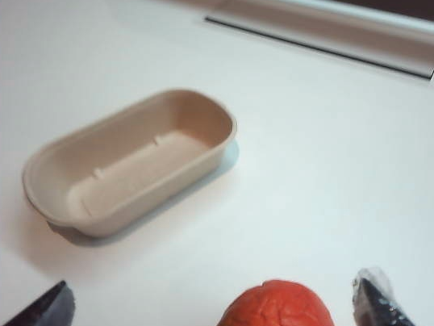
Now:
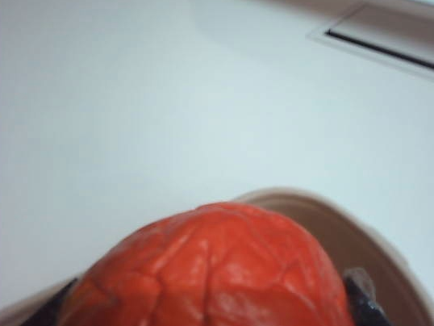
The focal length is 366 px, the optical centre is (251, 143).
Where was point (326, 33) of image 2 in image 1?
[205, 19]
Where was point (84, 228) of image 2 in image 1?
[69, 132]
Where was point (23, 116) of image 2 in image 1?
[5, 85]
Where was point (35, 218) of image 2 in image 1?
[37, 132]
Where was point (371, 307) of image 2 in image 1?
on the gripper
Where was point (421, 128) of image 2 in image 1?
[254, 67]
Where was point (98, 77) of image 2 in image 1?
[50, 57]
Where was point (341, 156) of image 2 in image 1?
[211, 84]
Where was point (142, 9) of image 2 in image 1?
[70, 10]
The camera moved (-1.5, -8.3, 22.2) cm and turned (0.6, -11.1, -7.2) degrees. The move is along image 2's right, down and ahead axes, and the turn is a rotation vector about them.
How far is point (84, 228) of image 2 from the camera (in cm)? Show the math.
Same point in image 1: (69, 132)
Lens distortion: small
With the camera's turn undone = (69, 132) rotated by (-0.6, 11.1, 7.2) degrees = (153, 120)
Shift in y = 120 − 228 = -108 px
Pixels from centre = 120 − 143 = -23 px
Depth = (focal length × move down − pixels from centre × move ahead) / shift = (366 × (-8.3) − (-23) × 22.2) / (-108) = (-3037.8 − (-510.6)) / (-108) = -2527.2 / (-108) = 23.4 cm
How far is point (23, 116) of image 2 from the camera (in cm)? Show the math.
Same point in image 1: (5, 85)
Lens distortion: small
With the camera's turn undone = (5, 85) rotated by (-0.6, 11.1, 7.2) degrees = (105, 71)
Shift in x = 105 − 23 = 82 px
Pixels from centre = 105 − 251 = -146 px
Depth = (focal length × move right − pixels from centre × move ahead) / shift = (366 × (-1.5) − (-146) × 22.2) / 82 = (-549 − (-3241.2)) / 82 = 2692.2 / 82 = 32.8 cm
